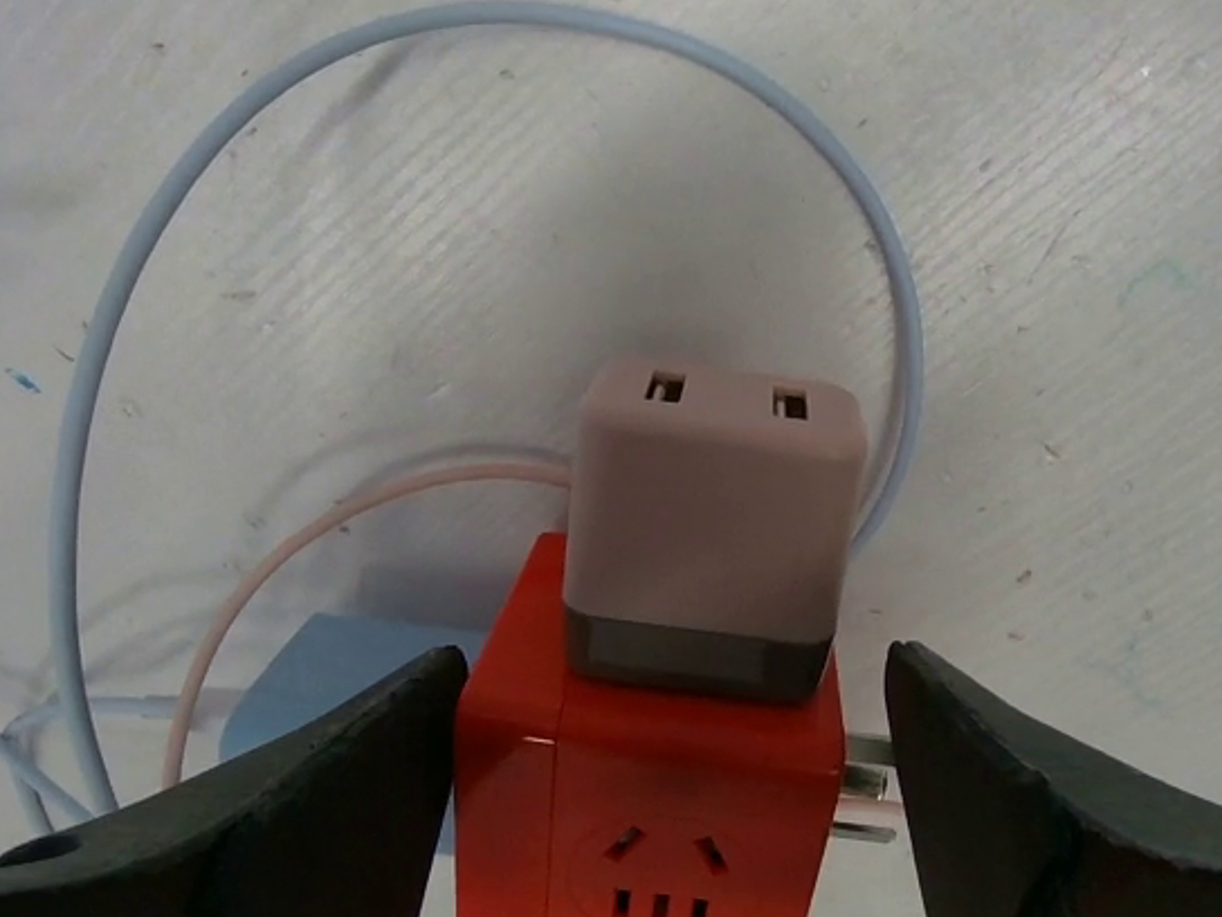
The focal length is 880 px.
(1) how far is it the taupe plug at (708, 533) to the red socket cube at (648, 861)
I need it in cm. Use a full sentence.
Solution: The taupe plug at (708, 533) and the red socket cube at (648, 861) sit about 5.3 centimeters from each other.
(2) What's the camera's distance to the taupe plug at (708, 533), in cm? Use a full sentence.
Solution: From the lens, the taupe plug at (708, 533) is about 12.6 centimeters away.
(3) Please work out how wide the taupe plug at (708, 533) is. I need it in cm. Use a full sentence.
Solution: A grasp on the taupe plug at (708, 533) requires a jaw opening of about 4.1 centimeters.
